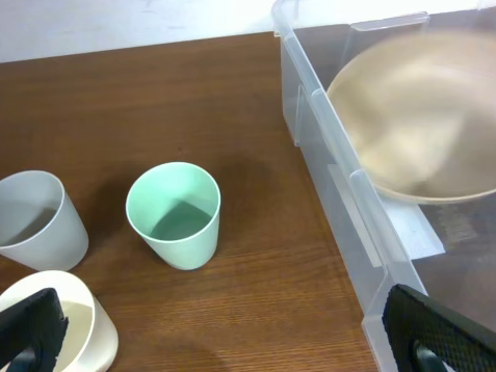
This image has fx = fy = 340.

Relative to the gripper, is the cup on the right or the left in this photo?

Left

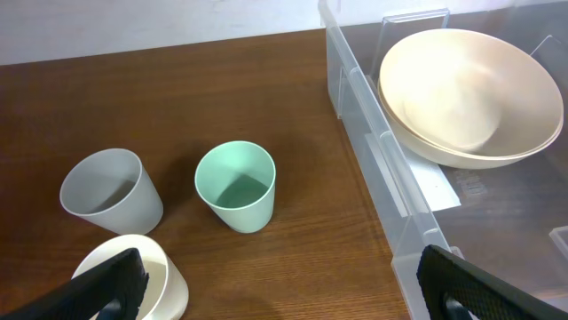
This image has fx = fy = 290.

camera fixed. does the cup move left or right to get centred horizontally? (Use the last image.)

Right

